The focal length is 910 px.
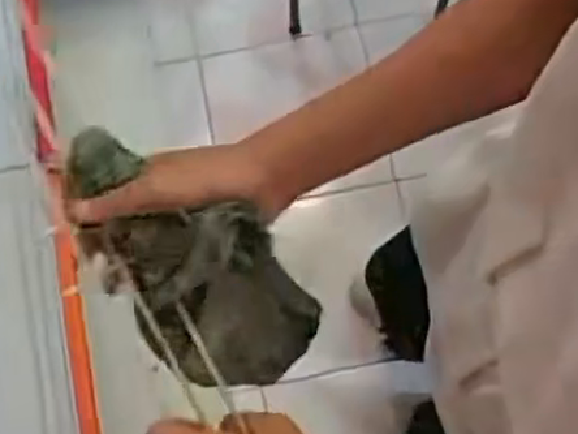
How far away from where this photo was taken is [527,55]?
556 mm

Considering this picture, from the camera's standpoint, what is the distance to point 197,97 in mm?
1578

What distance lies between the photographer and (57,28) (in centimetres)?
148.8

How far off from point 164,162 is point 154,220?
1.61 inches

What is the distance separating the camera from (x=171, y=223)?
22.25 inches

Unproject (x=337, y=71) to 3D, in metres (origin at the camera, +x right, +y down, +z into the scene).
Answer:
(0.087, -0.259, 1.612)

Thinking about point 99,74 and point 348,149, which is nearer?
point 348,149

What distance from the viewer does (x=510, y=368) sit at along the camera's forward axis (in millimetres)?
486

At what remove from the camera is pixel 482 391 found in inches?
22.87

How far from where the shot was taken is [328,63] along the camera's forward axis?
1.61 m

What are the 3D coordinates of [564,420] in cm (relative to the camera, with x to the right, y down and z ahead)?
(13.5, 10.0, 44.6)

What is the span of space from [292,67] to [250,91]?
0.09m

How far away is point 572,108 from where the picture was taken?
412 mm

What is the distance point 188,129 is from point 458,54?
1.05m

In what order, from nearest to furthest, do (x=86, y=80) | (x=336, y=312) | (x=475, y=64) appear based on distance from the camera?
(x=475, y=64), (x=86, y=80), (x=336, y=312)

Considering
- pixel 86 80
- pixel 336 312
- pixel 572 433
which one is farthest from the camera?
pixel 336 312

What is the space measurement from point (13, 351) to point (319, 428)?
0.50 meters

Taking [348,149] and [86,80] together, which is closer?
[348,149]

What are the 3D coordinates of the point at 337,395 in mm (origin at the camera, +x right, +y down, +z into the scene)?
(77, 281, 1436)

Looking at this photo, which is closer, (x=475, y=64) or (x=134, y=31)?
(x=475, y=64)

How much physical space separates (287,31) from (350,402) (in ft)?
2.14

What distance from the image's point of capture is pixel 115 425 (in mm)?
1330

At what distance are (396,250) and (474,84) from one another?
0.51 meters
